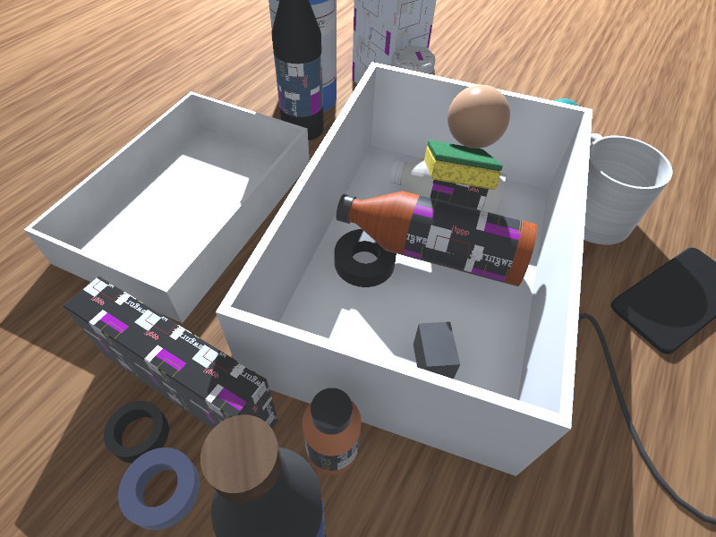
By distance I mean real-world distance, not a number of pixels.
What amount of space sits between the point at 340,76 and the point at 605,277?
504 mm

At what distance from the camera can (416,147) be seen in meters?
0.639

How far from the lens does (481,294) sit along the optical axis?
51.6cm

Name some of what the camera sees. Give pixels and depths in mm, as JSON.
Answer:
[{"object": "mug", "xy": [616, 198], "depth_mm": 515}, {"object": "ball", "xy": [479, 116], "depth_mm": 490}]

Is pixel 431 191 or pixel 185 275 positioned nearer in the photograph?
pixel 185 275

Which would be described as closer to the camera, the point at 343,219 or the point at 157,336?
the point at 157,336

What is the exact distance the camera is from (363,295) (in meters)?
0.509

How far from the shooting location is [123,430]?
0.416 metres

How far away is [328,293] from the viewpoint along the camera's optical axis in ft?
1.671

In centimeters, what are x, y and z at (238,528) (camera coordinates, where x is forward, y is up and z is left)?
(22.6, -12.4, 5.7)

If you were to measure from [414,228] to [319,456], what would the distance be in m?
0.228

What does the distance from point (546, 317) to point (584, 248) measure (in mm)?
183

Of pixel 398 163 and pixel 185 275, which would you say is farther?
pixel 398 163

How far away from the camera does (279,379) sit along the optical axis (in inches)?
16.36

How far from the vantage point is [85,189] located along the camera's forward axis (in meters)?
0.526

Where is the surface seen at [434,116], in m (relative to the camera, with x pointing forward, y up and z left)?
(0.595, 0.190, -0.096)

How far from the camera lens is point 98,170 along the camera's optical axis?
53.5 centimetres

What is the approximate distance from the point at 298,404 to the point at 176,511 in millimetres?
127
